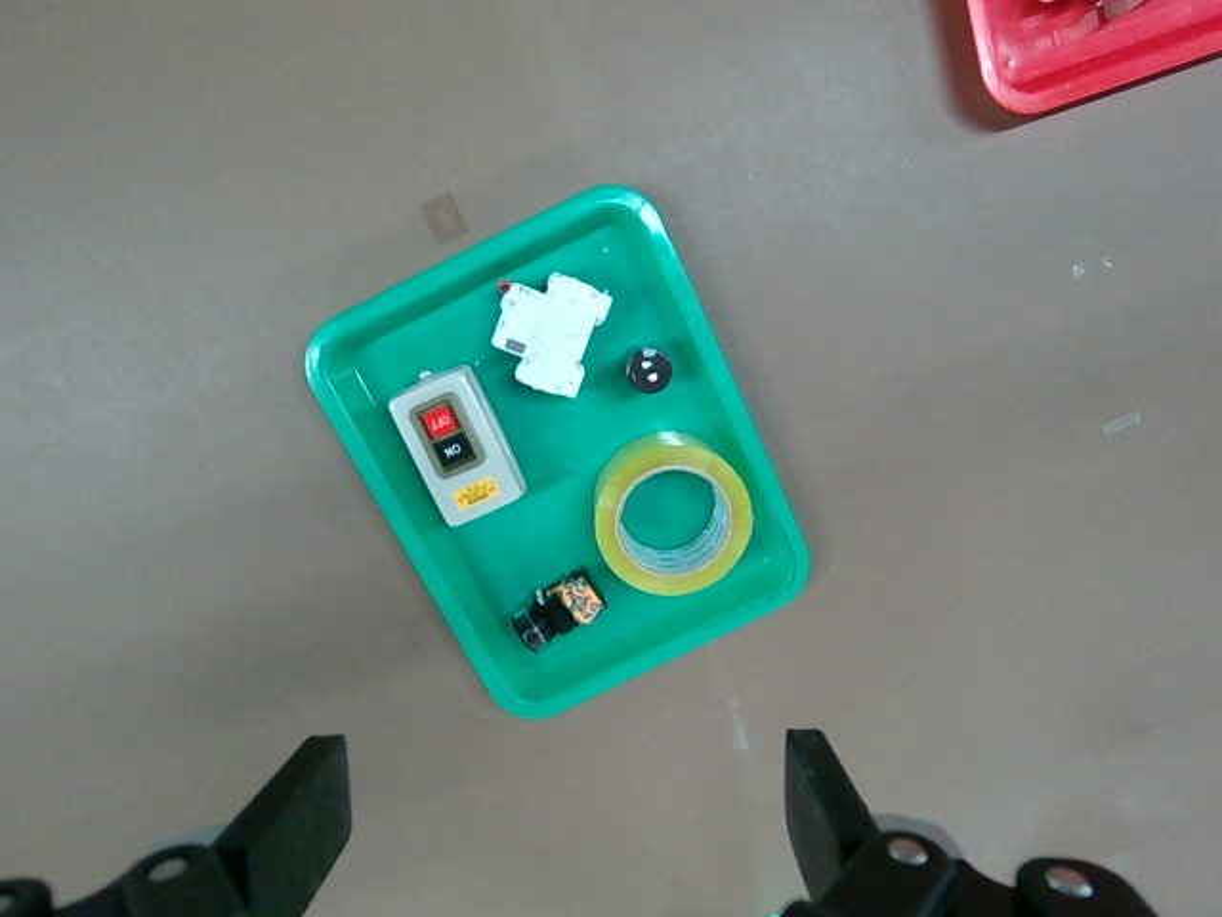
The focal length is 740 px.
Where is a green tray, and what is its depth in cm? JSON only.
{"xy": [384, 373], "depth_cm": 52.2}
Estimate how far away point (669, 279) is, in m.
0.499
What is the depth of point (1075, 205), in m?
0.537
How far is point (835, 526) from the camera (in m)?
0.575
